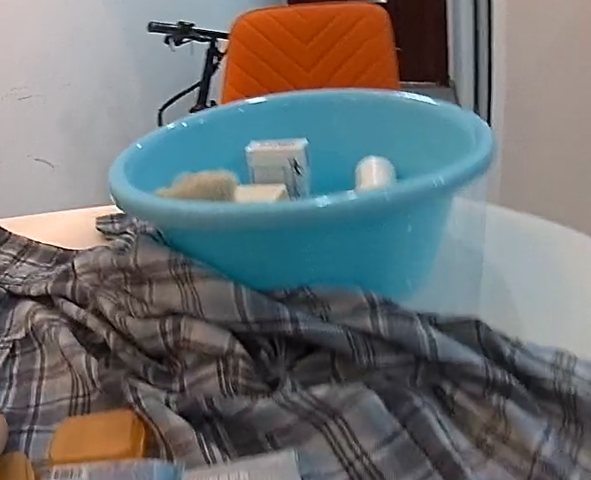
What's the z-distance of the spot at <412, 319> from the camera?
That's 12.5 in.
Along the viewing direction, how far away is the spot at <272, 113>?
I'd say 21.9 in.
Guess how far the spot at <184, 452> is from the lens.
Looks like 11.3 in.
Judge whether the spot at <178, 269> lies more than 7 in away from the camera.
yes
Give me the range from the camera to the spot at <67, 132>.
I'd estimate 60.0 in.
So how far away from us is the spot at <330, 125> in this picture?
The depth is 21.8 in.
